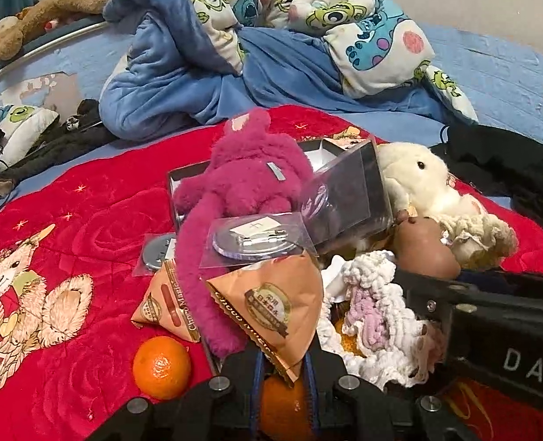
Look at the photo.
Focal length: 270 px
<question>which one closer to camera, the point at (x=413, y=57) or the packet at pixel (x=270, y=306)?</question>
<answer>The packet at pixel (x=270, y=306).</answer>
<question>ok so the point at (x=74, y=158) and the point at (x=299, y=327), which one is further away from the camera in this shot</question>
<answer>The point at (x=74, y=158).</answer>
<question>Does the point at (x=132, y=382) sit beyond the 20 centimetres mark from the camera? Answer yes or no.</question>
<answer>No.</answer>
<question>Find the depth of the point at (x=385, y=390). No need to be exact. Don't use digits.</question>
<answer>Eight centimetres.</answer>
